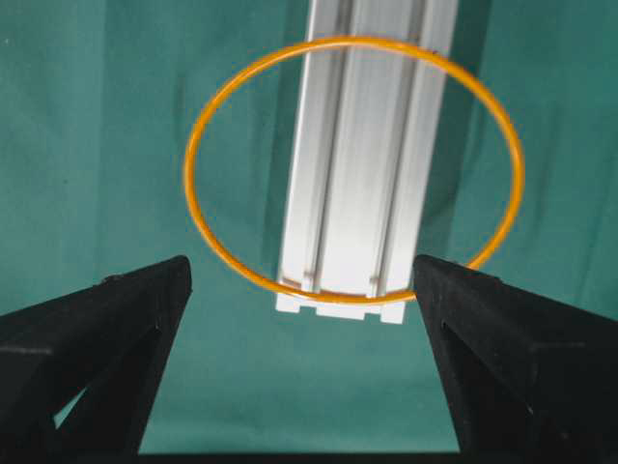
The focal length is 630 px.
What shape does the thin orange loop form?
An oval
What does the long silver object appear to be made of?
Metal, probably aluminium
Give me the range from the camera to the spot at <404, 349>. Tell me briefly.
That's 36.5 centimetres.
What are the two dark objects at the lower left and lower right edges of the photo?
They appear to be the fingers of the gripper.
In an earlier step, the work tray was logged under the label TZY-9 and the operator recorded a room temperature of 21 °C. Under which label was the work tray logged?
The work tray was logged under the label TZY-9.
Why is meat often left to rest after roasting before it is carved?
Resting allows the juices to settle, so that less liquid is lost when the meat is carved.
